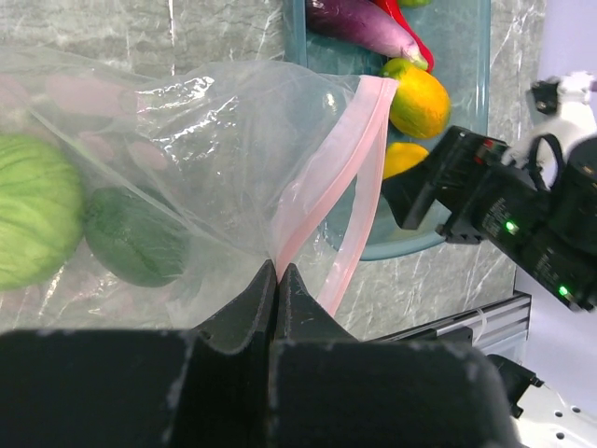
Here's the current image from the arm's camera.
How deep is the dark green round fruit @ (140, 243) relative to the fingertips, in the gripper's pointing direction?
9.4 cm

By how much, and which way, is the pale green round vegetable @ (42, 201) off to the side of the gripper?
Left 14.7 cm

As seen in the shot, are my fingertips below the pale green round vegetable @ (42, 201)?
Yes

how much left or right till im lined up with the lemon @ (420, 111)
Right 13.6 cm

